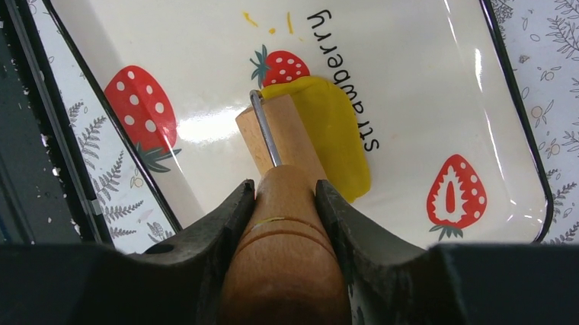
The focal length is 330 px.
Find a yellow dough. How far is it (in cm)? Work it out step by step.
Pixel: (323, 104)
Endpoints: (293, 81), (370, 178)
Apparent size = sqrt((370 - 293)^2 + (178 - 81)^2) = 124 px
Physical size: about 9.2 cm
Depth = focal length * physical size / apparent size = 330 * 9.2 / 124 = 24.5 cm
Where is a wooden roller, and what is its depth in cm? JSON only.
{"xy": [285, 288], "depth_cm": 7.5}
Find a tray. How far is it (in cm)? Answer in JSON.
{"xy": [375, 23], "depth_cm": 22.9}
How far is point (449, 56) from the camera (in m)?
0.233
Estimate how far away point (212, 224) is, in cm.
9.2
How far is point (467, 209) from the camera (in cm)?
25.7
